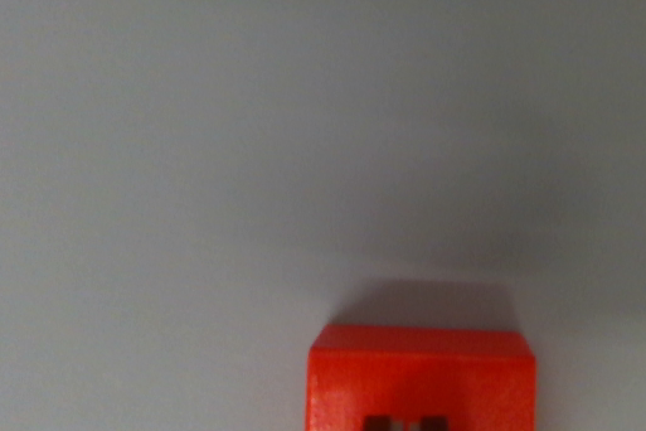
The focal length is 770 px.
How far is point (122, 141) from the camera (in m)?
0.16
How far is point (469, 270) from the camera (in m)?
0.16
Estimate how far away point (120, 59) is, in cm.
16.3
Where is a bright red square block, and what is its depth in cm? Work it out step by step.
Location: (474, 377)
Edge pixels: (307, 400), (534, 400)
Size in the image = 534 − 307 = 227 px
Actual size ≈ 4.3 cm
Distance = focal length × actual size ÷ size in the image = 770 × 4.3 ÷ 227 = 14.6 cm
